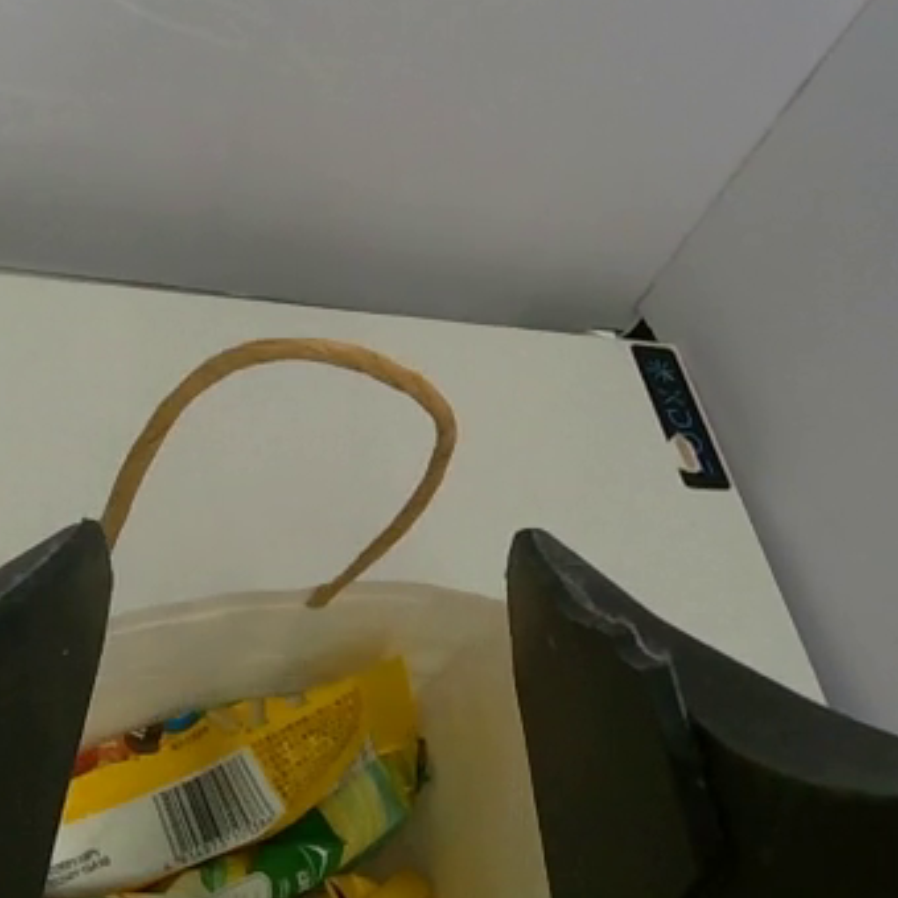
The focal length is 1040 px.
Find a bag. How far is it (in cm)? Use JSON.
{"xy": [175, 658], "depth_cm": 25.5}
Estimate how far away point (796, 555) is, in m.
0.586
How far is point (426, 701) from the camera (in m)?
0.289
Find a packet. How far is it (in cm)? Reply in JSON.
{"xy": [186, 791], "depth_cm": 26.6}
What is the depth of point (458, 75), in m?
0.533
